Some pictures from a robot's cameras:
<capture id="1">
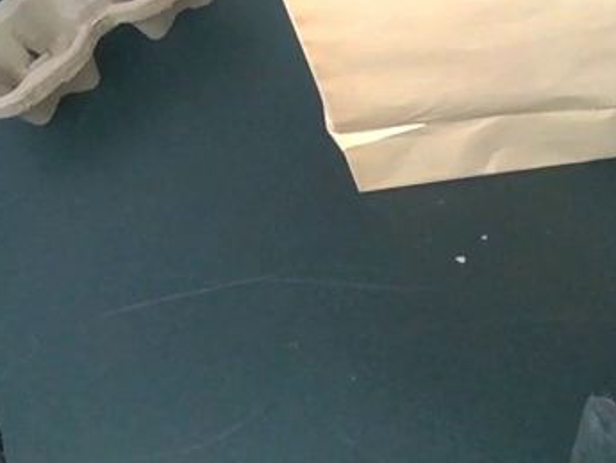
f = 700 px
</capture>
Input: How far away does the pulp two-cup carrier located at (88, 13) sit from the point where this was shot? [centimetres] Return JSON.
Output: {"result_cm": 47.5}
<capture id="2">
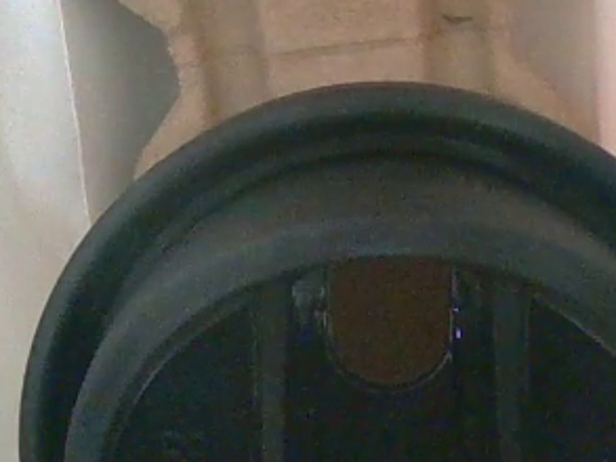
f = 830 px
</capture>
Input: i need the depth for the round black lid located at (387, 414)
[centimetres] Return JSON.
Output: {"result_cm": 9.5}
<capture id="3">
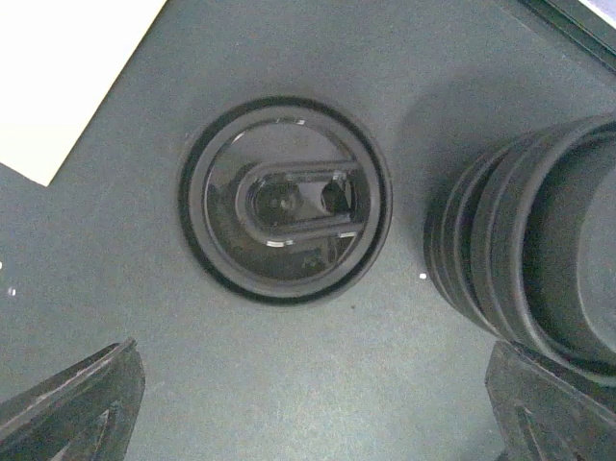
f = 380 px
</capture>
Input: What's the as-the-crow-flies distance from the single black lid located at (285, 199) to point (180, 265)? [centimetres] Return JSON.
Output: {"result_cm": 6.6}
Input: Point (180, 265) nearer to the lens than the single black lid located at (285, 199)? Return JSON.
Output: {"result": false}
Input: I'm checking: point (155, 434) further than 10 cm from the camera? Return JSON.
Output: {"result": true}
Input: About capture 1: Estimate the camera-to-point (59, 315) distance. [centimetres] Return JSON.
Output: {"result_cm": 42.4}
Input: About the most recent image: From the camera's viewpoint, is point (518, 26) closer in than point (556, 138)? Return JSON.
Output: {"result": false}
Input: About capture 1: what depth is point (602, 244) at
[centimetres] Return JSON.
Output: {"result_cm": 36.0}
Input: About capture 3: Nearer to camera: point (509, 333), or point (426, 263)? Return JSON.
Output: {"result": "point (509, 333)"}
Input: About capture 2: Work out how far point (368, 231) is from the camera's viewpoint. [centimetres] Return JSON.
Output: {"result_cm": 8.1}
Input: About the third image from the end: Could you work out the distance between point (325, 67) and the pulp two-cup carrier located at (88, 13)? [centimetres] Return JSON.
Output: {"result_cm": 24.4}
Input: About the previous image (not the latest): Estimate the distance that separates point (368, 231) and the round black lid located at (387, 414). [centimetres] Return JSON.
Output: {"result_cm": 2.6}
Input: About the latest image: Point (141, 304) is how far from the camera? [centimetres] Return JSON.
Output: {"result_cm": 18.0}
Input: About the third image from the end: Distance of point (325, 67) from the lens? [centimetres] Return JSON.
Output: {"result_cm": 31.1}
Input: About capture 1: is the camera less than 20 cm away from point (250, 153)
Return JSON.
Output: {"result": false}
